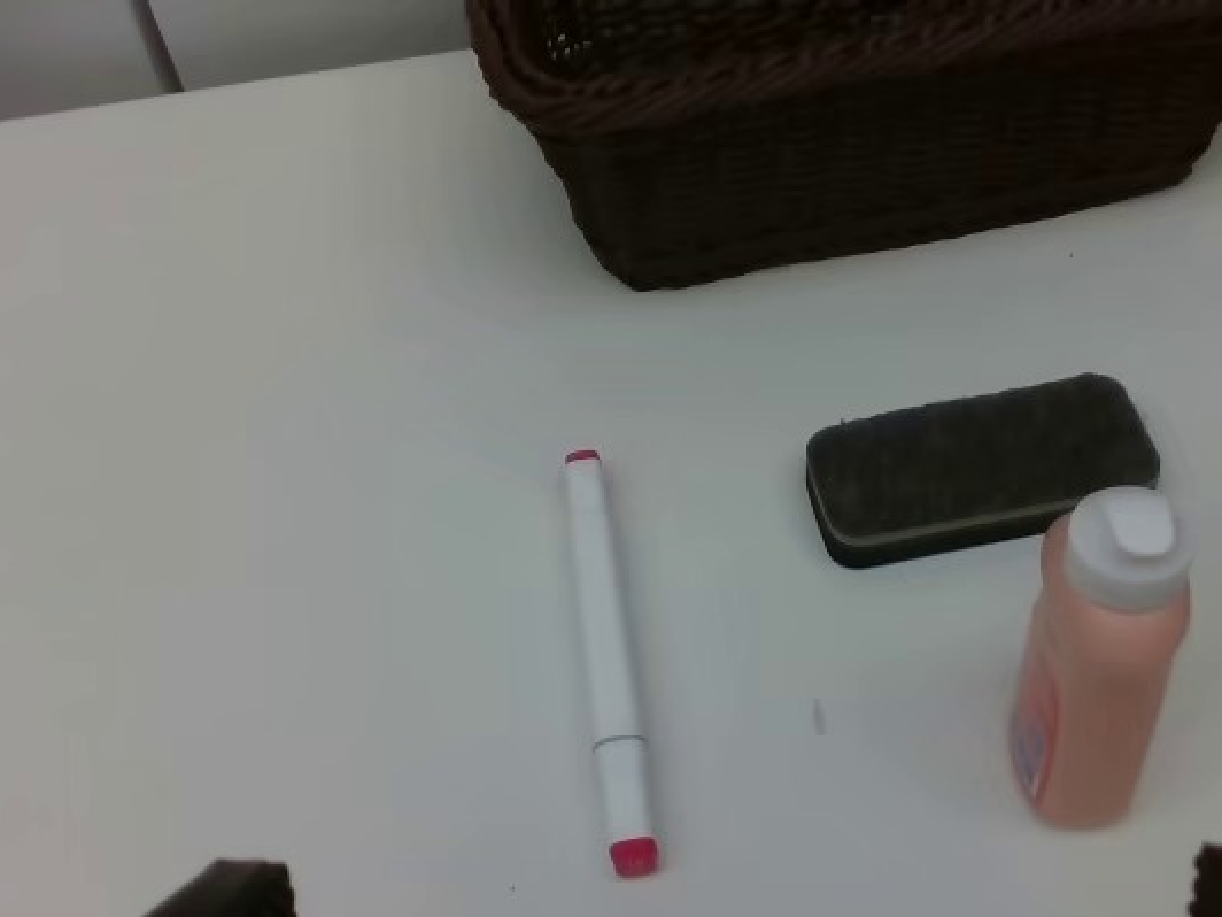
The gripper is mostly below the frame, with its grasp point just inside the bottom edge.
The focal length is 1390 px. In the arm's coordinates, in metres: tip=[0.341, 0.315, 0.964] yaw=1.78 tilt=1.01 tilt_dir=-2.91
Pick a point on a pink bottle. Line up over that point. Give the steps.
Pink bottle: pixel (1112, 610)
Going straight down, the gripper lands: below the picture
Offset right in the picture ≈ 0.089 m
Offset up in the picture ≈ 0.128 m
Picture right, in the arm's axes = (cos(yaw), sin(yaw)) = (cos(1.78), sin(1.78)) = (-0.208, 0.978)
Picture up, in the arm's axes = (-sin(yaw), cos(yaw)) = (-0.978, -0.208)
Move = offset right · picture right + offset up · picture up = 0.089 · (-0.208, 0.978) + 0.128 · (-0.978, -0.208) = (-0.144, 0.060) m
New position = tip + move = (0.341, 0.315) + (-0.144, 0.060) = (0.197, 0.375) m
Distance to move = √((-0.144)² + 0.060²) = 0.156 m
Lined up already (within 0.02 m)? 0.156 ≥ 0.02, so no
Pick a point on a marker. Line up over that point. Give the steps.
Marker: pixel (619, 741)
Going straight down, the gripper lands: below the picture
Offset right in the picture ≈ -0.033 m
Offset up in the picture ≈ 0.140 m
Picture right, in the arm's axes = (cos(yaw), sin(yaw)) = (cos(1.78), sin(1.78)) = (-0.208, 0.978)
Picture up, in the arm's axes = (-sin(yaw), cos(yaw)) = (-0.978, -0.208)
Move = offset right · picture right + offset up · picture up = -0.033 · (-0.208, 0.978) + 0.140 · (-0.978, -0.208) = (-0.130, -0.061) m
New position = tip + move = (0.341, 0.315) + (-0.130, -0.061) = (0.211, 0.254) m
Distance to move = √((-0.130)² + (-0.061)²) = 0.144 m
Lined up already (within 0.02 m)? 0.144 ≥ 0.02, so no
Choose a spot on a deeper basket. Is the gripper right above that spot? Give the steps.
Deeper basket: pixel (720, 136)
Going straight down, the gripper lands: below the picture
Offset right in the picture ≈ 0.001 m
Offset up in the picture ≈ 0.341 m
Picture right, in the arm's axes = (cos(yaw), sin(yaw)) = (cos(1.78), sin(1.78)) = (-0.208, 0.978)
Picture up, in the arm's axes = (-sin(yaw), cos(yaw)) = (-0.978, -0.208)
Move = offset right · picture right + offset up · picture up = 0.001 · (-0.208, 0.978) + 0.341 · (-0.978, -0.208) = (-0.334, -0.070) m
New position = tip + move = (0.341, 0.315) + (-0.334, -0.070) = (0.007, 0.245) m
Distance to move = √((-0.334)² + (-0.070)²) = 0.341 m
Lined up (within 0.02 m)? 0.341 ≥ 0.02, so no
